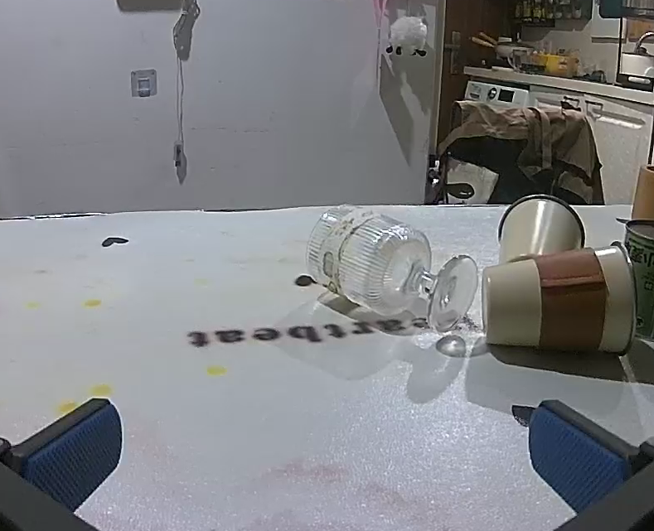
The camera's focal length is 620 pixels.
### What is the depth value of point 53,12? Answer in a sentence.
From where the picture was taken, point 53,12 is about 112.5 cm away.

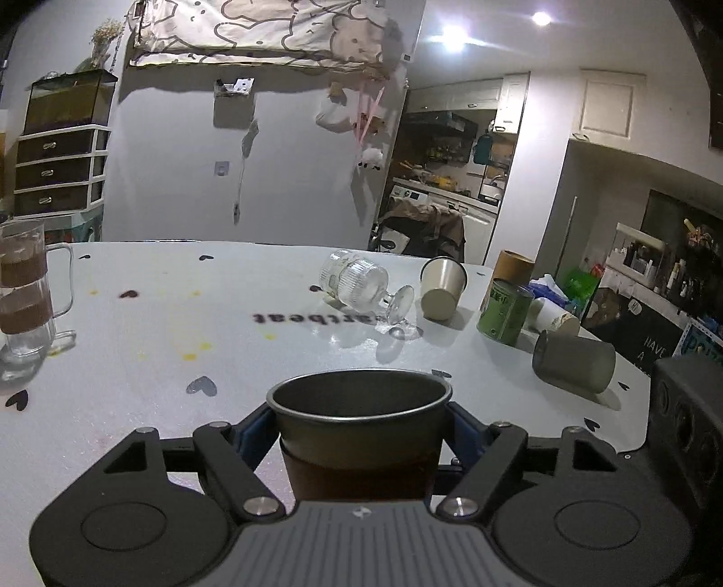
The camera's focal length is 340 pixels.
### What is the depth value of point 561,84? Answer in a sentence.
From where the picture was taken, point 561,84 is about 134.7 cm away.

